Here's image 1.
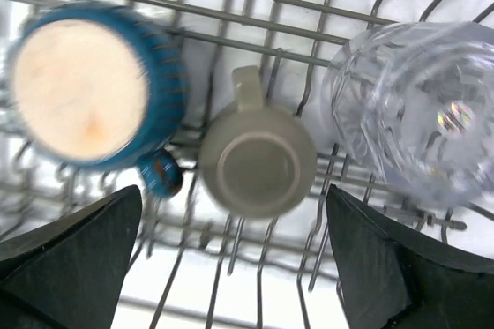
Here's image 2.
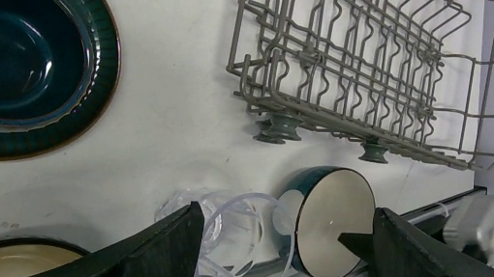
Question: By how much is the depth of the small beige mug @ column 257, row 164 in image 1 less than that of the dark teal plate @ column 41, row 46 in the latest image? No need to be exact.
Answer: 7 centimeters

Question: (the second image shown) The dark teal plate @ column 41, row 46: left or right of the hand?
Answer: left

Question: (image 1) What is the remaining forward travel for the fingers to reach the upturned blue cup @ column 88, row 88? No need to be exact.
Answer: 4 centimeters

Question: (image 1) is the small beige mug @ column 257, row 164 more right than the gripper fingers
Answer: yes

